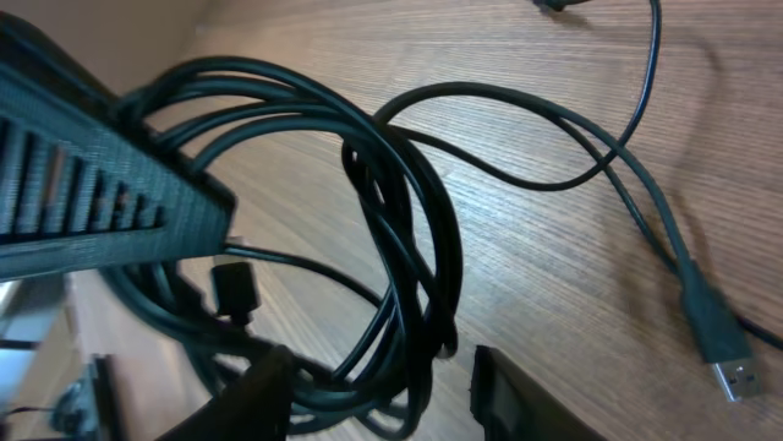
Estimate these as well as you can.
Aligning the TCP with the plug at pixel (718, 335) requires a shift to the right.
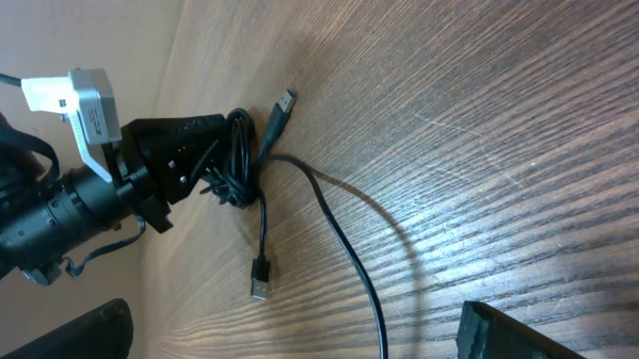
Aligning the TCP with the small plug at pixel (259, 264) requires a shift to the left.
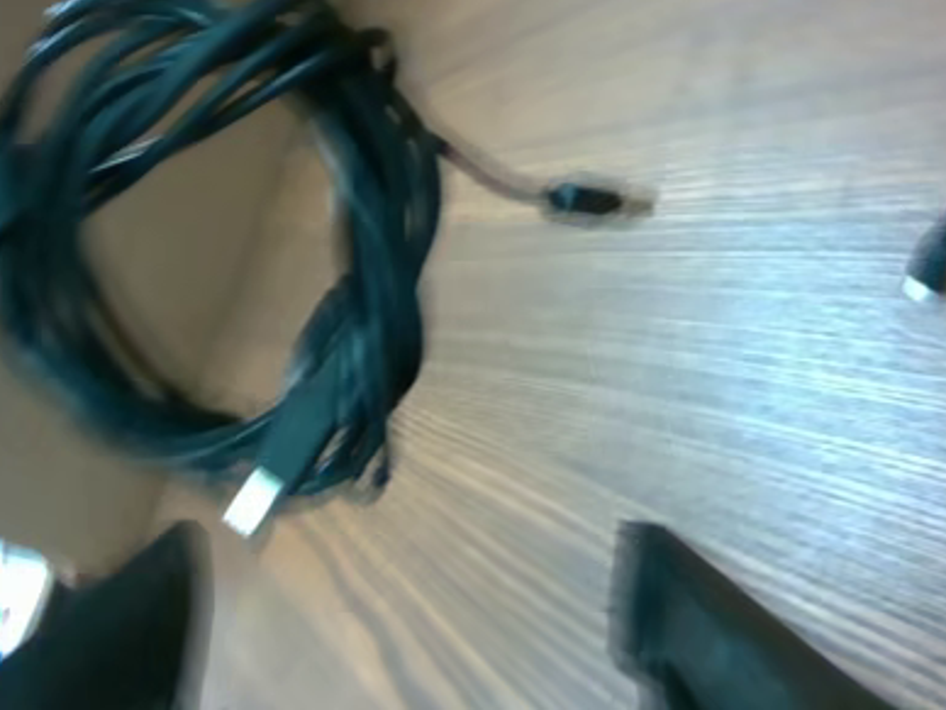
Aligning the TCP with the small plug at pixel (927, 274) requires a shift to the right.
